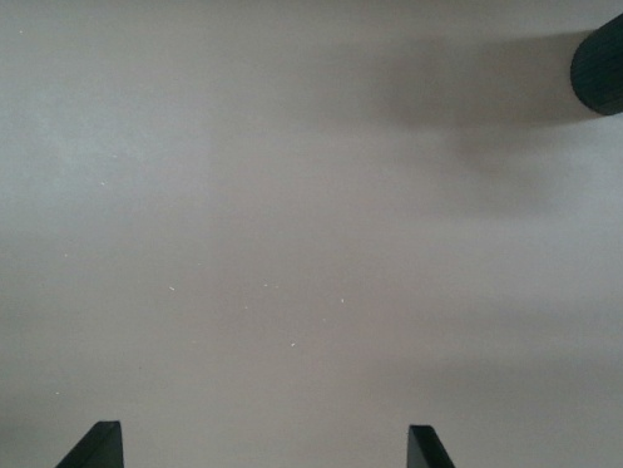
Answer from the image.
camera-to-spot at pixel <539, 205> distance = 559 millimeters
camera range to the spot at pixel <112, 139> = 553 millimeters
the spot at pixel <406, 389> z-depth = 573 millimeters
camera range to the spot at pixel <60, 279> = 563 millimeters
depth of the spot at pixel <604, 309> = 567 millimeters
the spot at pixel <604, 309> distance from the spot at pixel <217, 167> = 480 millimeters
